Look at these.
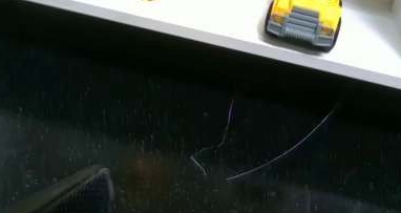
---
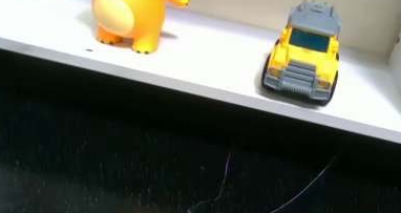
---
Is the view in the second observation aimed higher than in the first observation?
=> yes
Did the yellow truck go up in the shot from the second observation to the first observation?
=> yes
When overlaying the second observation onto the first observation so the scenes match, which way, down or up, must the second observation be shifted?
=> up
